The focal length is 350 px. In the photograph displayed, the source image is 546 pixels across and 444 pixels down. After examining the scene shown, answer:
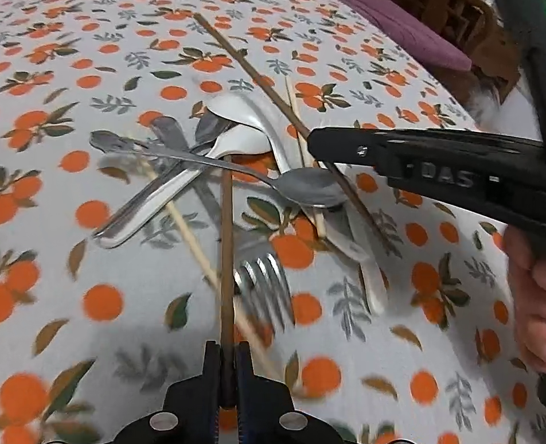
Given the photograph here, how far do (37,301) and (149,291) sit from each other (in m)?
0.06

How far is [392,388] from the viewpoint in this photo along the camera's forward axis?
6.81 inches

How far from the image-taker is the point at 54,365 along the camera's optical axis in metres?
0.13

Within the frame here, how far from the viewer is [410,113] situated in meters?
0.36

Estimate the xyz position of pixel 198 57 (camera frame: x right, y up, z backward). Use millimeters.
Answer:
(-69, 165, -319)

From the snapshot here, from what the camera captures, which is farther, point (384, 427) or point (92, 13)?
point (92, 13)

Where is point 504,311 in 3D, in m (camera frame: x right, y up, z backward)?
(0.189, -0.063, -0.233)

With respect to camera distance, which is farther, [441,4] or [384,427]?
[441,4]

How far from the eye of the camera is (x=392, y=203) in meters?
0.26

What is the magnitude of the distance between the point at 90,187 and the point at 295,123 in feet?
0.54

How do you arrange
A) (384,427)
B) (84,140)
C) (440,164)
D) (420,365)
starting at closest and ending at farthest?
(440,164), (384,427), (420,365), (84,140)

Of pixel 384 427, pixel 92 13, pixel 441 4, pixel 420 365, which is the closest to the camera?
pixel 384 427

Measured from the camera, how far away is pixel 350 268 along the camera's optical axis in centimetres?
21.3

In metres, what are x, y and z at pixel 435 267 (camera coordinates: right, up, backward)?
(0.118, -0.030, -0.235)

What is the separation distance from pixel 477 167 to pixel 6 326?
217 mm

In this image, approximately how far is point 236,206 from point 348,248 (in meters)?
0.07

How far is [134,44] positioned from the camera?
0.32 meters

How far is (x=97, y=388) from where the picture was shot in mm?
134

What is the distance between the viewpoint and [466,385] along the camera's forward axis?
18.6 centimetres

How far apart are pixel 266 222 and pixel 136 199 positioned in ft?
0.27

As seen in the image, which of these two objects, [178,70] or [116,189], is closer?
[116,189]

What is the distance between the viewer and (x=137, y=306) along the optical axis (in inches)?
6.43

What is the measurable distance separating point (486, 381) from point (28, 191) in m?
0.33
